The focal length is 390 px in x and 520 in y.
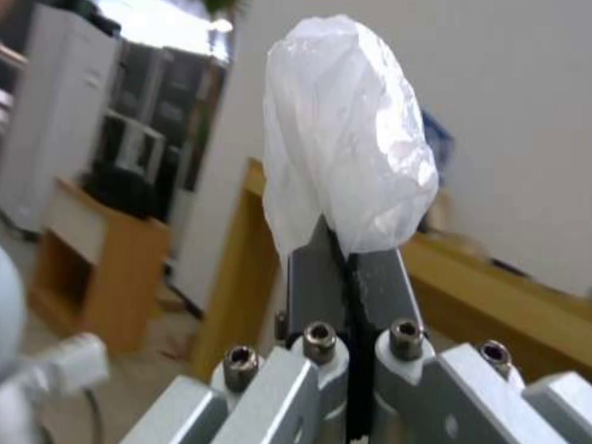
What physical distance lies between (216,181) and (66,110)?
0.96 metres

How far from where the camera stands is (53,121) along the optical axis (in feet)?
7.72

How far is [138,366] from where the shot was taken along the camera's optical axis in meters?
1.62

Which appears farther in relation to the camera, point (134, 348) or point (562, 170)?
point (134, 348)

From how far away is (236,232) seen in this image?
1.66 meters

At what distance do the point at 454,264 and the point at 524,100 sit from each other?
64.2 centimetres

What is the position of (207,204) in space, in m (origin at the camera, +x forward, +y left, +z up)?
(2.465, 0.547, 0.079)

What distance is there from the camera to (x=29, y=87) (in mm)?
2528

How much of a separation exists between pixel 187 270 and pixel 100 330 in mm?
964

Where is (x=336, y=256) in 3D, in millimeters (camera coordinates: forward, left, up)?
(127, -13, -9)

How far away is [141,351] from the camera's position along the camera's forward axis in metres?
1.75

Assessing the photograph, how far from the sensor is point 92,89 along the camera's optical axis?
98.83 inches

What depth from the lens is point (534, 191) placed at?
1369mm

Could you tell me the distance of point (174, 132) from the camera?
3235mm

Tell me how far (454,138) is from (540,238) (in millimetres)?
432

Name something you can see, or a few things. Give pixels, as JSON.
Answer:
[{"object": "crumpled white tissue", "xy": [346, 133]}]

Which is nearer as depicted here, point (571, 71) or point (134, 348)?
point (571, 71)

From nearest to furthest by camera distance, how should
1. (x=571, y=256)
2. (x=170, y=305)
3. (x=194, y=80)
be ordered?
1. (x=571, y=256)
2. (x=170, y=305)
3. (x=194, y=80)
